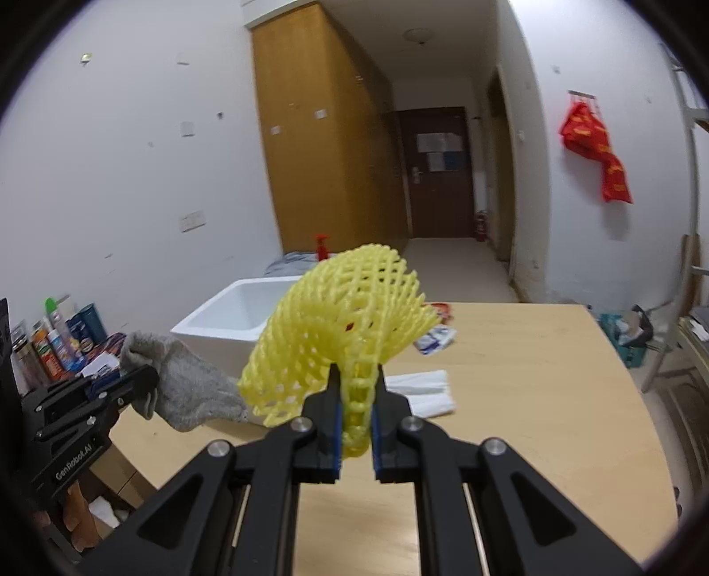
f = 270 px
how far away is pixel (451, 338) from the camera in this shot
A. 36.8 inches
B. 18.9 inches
B.

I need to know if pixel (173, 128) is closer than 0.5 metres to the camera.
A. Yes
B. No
B.

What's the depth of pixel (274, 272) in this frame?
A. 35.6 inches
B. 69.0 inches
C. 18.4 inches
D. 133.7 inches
B.

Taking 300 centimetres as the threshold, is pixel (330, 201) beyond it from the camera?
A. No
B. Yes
A.

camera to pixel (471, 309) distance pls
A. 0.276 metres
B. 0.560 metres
B.

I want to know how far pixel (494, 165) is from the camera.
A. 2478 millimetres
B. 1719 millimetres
A.

